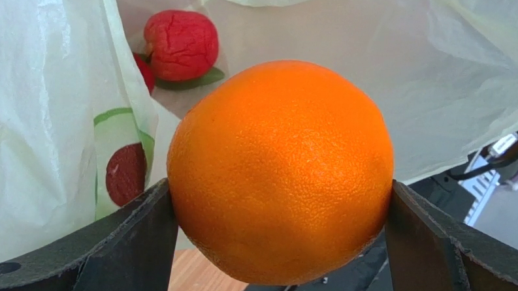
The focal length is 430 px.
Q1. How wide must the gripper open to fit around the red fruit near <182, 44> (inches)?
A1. I'd estimate 2.5 inches.

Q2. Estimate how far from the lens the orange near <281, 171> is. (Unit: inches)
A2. 4.4 inches from the camera.

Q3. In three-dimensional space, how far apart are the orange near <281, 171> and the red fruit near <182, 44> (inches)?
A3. 11.2 inches

